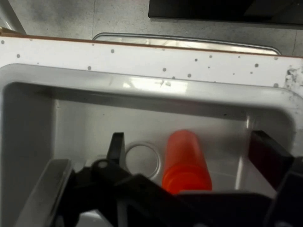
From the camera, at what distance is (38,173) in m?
0.238

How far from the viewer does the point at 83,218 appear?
0.748 feet

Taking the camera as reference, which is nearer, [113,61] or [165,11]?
[113,61]

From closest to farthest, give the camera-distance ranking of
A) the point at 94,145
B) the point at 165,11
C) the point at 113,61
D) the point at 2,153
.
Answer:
1. the point at 113,61
2. the point at 2,153
3. the point at 94,145
4. the point at 165,11

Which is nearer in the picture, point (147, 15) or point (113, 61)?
point (113, 61)

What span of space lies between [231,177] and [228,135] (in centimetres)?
3.8

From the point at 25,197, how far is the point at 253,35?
676 millimetres

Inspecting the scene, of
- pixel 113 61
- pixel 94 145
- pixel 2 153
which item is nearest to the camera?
pixel 113 61

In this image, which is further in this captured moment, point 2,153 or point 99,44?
point 2,153

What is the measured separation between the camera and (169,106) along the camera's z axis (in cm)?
21.4

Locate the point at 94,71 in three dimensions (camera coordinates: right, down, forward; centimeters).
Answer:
(-4.1, -3.1, 16.7)

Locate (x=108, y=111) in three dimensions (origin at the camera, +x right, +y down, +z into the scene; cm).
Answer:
(-4.2, -0.2, 22.6)

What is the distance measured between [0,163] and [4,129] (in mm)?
30

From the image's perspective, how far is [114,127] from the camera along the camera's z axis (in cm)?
22.6

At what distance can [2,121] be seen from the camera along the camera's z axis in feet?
0.630

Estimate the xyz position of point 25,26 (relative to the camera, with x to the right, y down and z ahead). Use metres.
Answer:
(-0.416, -0.288, 0.767)

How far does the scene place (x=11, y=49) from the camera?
179 millimetres

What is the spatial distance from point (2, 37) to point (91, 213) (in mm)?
177

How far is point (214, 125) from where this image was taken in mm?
209

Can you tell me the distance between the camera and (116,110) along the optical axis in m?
0.225

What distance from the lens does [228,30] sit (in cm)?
67.2

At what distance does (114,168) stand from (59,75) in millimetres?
97

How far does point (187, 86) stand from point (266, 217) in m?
0.096
